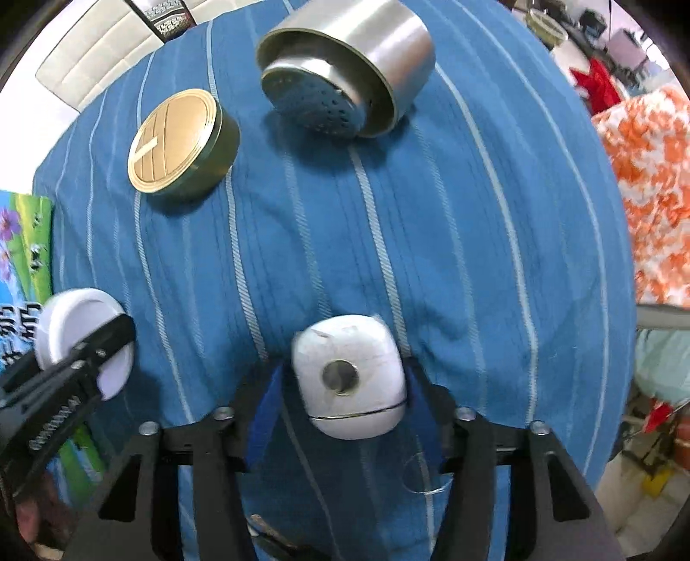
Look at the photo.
The small white rounded case seen at 349,375 is roughly 4.1 centimeters across.
